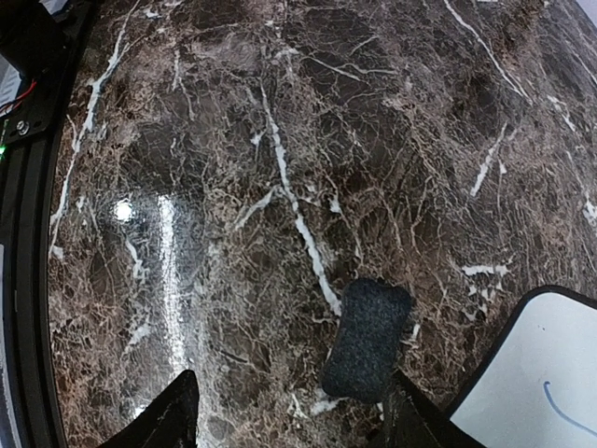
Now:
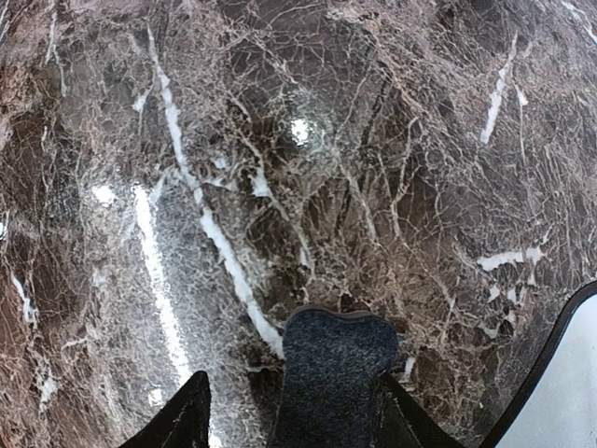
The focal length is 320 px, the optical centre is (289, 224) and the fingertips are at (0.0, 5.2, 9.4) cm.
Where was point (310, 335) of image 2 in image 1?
[362, 291]
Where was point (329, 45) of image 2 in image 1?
[382, 123]
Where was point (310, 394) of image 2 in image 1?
[358, 329]
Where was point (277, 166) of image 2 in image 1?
[346, 195]
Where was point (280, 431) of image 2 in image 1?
[336, 355]
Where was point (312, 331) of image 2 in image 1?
[364, 289]
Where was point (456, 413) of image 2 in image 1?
[446, 372]
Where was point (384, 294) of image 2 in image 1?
[403, 280]
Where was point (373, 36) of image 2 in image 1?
[410, 121]
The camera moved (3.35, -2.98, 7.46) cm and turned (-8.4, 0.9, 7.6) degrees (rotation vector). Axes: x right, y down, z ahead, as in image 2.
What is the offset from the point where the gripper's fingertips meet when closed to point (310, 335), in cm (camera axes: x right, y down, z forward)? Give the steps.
In image 1: (362, 291)
Lens distortion: small
With the camera's turn undone = (362, 291) rotated by (8.4, -0.9, -7.6) degrees = (360, 234)
Shift in y = 234 - 335 = -101 px
Pixels from centre = 234 - 224 = 10 px
Depth = (focal length · move down - pixels from centre · move ahead) / shift = (320 · (-2.98) - 10 · 7.46) / (-101) = (-953.6 - 74.6) / (-101) = -1028.2 / (-101) = 10.2 cm
Right of the camera ≈ 0.7 cm
Down from the camera ≈ 3.7 cm
Offset = (right, down, depth) - fingertips = (0.7, 3.7, 10.2) - (0.0, 5.2, 9.4) = (0.7, -1.5, 0.8) cm
Between the fingers? maybe
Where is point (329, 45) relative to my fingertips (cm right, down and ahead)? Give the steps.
In image 1: (382, 123)
Lens distortion: too large to triangulate
Depth by eye ≈ 13.0 cm
Right of the camera ≈ 1.8 cm
Down from the camera ≈ -8.2 cm
Offset = (right, down, depth) - fingertips = (1.8, -8.2, 13.0) - (0.0, 5.2, 9.4) = (1.8, -13.4, 3.6) cm
Between the fingers? no
